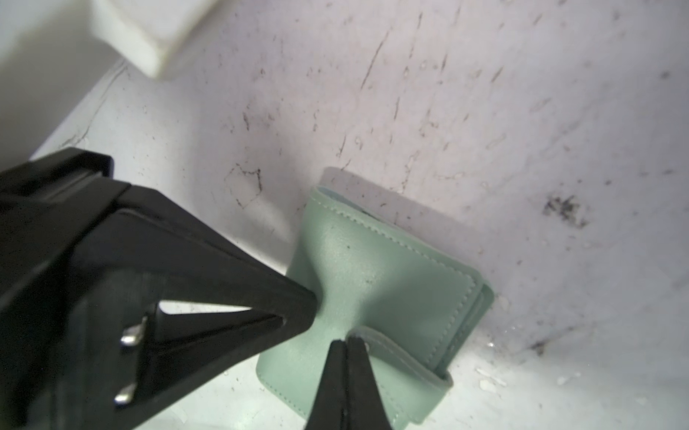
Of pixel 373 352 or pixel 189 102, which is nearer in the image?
pixel 373 352

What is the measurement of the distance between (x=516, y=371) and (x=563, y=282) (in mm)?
38

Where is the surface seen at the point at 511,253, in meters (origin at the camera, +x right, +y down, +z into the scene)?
(0.061, 0.013, 0.091)

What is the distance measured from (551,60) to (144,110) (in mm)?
201

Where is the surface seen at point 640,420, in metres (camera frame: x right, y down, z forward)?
(0.102, 0.066, 0.086)

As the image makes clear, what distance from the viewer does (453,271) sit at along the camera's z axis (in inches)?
3.52

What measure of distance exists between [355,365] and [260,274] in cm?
4.4

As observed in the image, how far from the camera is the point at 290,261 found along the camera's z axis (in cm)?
13.1

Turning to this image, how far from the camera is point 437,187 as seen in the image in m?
0.097

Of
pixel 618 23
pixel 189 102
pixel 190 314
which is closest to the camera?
pixel 618 23

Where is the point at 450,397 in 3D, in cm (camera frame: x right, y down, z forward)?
(4.7, 7.5, 11.2)

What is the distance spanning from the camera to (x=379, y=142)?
0.101 m

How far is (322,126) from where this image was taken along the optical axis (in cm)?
10.9

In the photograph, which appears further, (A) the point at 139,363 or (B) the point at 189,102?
(B) the point at 189,102

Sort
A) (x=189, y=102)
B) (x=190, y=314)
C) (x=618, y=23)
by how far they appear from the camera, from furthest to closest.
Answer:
(x=189, y=102)
(x=190, y=314)
(x=618, y=23)

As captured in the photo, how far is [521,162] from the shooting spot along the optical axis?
0.085m

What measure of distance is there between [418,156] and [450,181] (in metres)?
0.015

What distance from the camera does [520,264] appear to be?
0.091 m

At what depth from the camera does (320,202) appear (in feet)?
0.342

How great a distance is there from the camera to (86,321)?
2.41 inches

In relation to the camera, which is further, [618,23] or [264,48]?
[264,48]

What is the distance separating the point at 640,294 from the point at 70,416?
0.557 ft

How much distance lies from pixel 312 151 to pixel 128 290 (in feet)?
0.257
